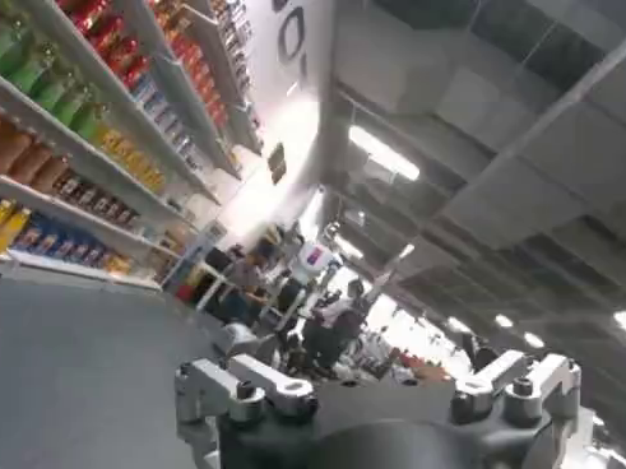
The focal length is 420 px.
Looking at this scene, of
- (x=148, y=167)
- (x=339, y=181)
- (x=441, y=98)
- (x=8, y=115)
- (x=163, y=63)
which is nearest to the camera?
(x=8, y=115)

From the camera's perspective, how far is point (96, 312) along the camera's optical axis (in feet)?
8.86

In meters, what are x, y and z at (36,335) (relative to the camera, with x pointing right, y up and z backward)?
(-1.150, -0.424, -1.856)

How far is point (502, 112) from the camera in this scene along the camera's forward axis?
3804mm

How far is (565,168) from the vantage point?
3.19 meters

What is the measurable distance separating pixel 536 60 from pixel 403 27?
50.80 inches

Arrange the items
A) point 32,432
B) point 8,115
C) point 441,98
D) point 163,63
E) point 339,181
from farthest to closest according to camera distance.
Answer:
point 339,181 → point 441,98 → point 163,63 → point 8,115 → point 32,432

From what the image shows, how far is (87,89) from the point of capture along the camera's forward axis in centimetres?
185.4

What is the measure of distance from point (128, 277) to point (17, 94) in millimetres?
2404

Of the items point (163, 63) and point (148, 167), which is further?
point (148, 167)

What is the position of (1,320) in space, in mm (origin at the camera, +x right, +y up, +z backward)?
(-1233, -343, -1783)

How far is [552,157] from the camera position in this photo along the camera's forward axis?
3.18 m

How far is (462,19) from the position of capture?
3.44 meters

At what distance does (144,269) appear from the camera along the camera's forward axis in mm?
4130

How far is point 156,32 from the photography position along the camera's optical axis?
1921mm

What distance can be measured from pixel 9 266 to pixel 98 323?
0.58m

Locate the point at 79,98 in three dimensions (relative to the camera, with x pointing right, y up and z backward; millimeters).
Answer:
(-950, 554, -1824)

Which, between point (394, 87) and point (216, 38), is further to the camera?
point (394, 87)

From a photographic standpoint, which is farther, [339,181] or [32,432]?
[339,181]

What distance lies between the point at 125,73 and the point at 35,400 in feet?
4.59

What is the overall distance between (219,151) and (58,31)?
1.96m

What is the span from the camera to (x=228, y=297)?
5.68 m

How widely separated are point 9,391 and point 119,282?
7.266ft
